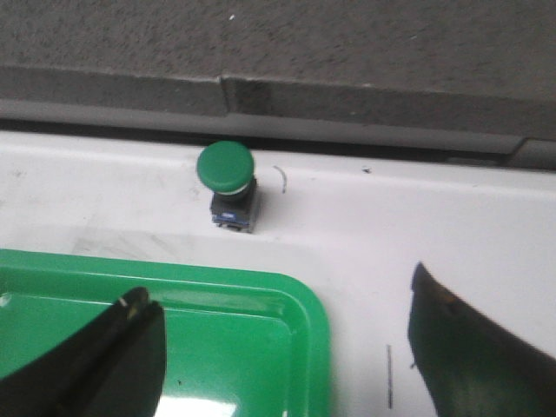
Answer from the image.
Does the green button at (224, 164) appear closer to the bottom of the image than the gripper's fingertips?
no
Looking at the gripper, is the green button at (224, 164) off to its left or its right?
left
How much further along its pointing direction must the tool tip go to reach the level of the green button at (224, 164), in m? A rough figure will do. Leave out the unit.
0.17
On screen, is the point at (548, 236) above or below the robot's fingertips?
above
